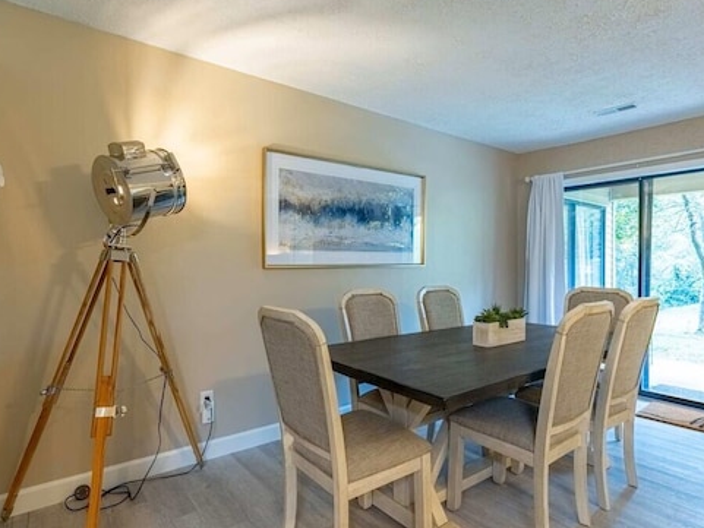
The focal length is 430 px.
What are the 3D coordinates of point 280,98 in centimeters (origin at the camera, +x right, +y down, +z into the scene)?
(-46, -106, 278)

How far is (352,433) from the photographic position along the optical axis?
1720 millimetres

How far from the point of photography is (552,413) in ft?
5.48

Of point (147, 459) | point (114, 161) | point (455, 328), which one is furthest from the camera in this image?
point (455, 328)

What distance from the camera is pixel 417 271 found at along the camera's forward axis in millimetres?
3614

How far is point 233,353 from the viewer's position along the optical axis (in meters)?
2.59

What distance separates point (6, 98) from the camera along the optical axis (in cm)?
189

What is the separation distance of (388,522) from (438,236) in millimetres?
2399

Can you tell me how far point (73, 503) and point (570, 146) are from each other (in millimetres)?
4574

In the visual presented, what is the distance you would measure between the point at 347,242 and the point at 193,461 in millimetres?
1678

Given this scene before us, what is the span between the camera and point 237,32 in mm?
2157

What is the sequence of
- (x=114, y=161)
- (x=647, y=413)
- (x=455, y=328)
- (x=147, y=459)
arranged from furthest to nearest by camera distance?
(x=647, y=413)
(x=455, y=328)
(x=147, y=459)
(x=114, y=161)

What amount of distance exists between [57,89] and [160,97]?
0.46 meters

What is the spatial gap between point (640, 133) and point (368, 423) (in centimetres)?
348

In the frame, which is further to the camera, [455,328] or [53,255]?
[455,328]

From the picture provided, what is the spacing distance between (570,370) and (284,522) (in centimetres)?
129

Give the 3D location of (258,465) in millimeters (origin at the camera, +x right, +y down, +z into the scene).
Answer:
(-525, 1131, 2417)

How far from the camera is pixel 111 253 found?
6.17 feet

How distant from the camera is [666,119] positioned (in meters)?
3.44

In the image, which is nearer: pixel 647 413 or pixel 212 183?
pixel 212 183

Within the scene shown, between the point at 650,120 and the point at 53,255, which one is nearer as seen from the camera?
the point at 53,255

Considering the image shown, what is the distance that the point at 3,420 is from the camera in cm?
190

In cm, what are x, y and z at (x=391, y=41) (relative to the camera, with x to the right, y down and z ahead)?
(20, -114, 225)
